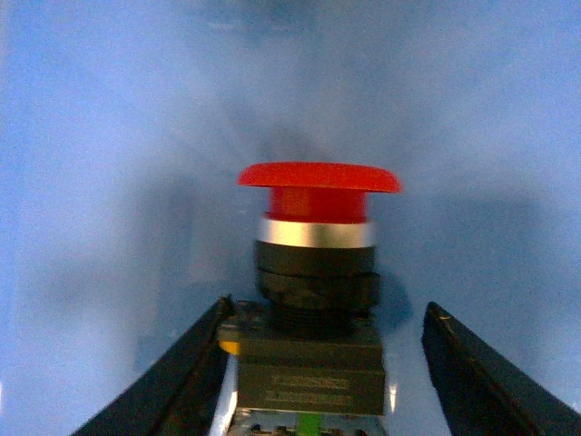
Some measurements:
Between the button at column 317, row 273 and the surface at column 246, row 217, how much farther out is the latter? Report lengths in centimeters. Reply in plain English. The additional distance from the camera to the surface at column 246, row 217, beyond the button at column 317, row 273, is 2.5 cm.
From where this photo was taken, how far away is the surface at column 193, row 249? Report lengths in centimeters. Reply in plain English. From the lens, the surface at column 193, row 249 is about 10.8 cm away.
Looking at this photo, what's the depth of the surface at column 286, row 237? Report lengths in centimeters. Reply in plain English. The surface at column 286, row 237 sits 8.5 cm from the camera.
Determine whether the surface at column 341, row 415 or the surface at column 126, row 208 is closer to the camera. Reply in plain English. Between the surface at column 341, row 415 and the surface at column 126, row 208, the one more in the foreground is the surface at column 341, row 415.
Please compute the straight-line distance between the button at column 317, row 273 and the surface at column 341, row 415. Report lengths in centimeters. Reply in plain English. The estimated distance from the surface at column 341, row 415 to the button at column 317, row 273 is 3.2 cm.
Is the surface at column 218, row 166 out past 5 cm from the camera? Yes.
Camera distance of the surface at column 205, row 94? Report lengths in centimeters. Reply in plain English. The estimated depth of the surface at column 205, row 94 from the camera is 11.0 cm.
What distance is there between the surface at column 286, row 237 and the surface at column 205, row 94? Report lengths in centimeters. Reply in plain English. Straight-line distance, the surface at column 286, row 237 to the surface at column 205, row 94: 5.5 cm.
